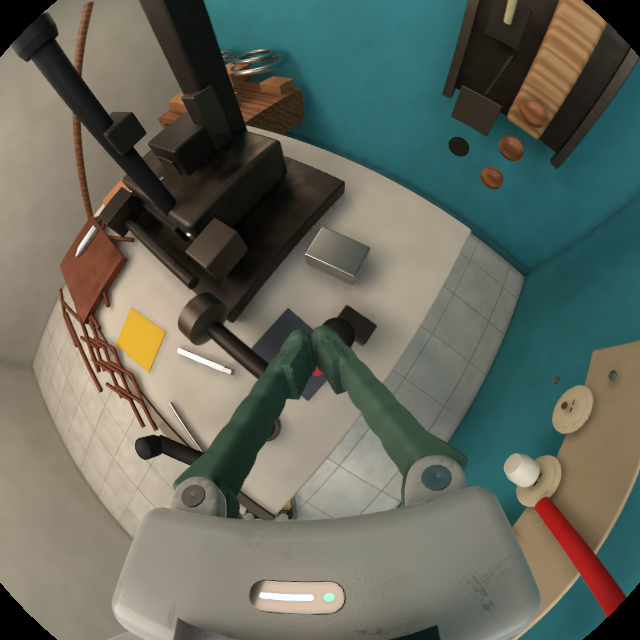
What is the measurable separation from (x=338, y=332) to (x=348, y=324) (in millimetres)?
19

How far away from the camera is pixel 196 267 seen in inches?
22.56

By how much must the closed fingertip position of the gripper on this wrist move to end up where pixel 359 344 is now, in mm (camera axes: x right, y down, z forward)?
(89, 33, 354)

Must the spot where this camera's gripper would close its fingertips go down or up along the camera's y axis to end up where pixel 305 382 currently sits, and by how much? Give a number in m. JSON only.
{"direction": "down", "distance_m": 0.020}

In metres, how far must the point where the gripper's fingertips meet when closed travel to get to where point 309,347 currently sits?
0.01

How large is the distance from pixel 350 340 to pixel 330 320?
1.34 inches

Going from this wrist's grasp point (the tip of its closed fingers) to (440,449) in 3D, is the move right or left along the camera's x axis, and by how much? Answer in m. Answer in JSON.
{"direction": "right", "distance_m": 0.044}

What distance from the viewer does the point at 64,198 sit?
3.826 feet

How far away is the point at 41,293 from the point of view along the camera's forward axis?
4.433ft

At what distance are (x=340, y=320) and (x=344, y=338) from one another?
24mm

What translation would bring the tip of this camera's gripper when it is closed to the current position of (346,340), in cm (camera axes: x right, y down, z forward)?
(3.5, 0.4, 11.1)

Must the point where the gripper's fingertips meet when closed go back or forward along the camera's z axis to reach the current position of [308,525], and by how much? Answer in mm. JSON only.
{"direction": "back", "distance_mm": 132}

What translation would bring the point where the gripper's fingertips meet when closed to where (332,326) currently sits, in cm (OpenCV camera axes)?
(1.9, -1.2, 11.4)

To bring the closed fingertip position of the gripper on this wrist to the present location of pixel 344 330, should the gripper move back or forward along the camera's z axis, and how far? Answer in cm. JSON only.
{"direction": "forward", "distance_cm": 11.2}

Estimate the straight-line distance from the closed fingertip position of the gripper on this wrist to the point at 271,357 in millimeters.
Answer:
402

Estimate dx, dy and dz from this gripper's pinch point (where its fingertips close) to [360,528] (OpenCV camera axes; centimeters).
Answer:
(1.3, 2.6, -13.5)

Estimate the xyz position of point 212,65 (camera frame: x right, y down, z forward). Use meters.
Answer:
(-0.232, -0.548, 0.298)

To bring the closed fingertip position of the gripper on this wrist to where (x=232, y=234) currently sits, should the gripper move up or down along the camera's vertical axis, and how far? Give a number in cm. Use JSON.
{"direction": "up", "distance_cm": 19.1}

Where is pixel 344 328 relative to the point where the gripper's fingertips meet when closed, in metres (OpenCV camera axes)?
(0.033, -0.009, 0.113)

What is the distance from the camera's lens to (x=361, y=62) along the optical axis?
2.677ft
